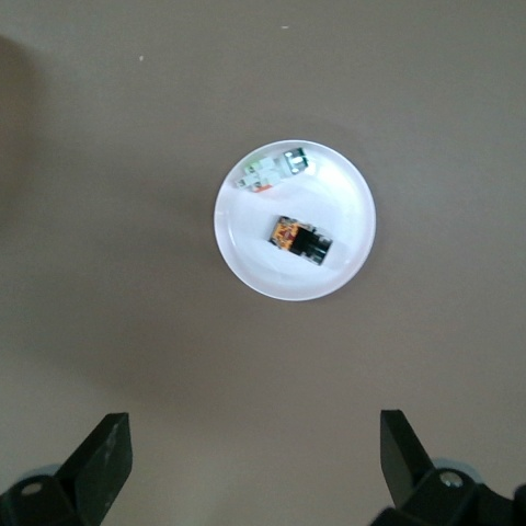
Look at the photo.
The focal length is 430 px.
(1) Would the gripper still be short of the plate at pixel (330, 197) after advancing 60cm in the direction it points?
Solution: Nope.
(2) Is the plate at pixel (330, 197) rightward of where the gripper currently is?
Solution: Yep.
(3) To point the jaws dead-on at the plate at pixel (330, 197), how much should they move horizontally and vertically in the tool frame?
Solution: Right: 6.9cm, then up: 9.8cm.
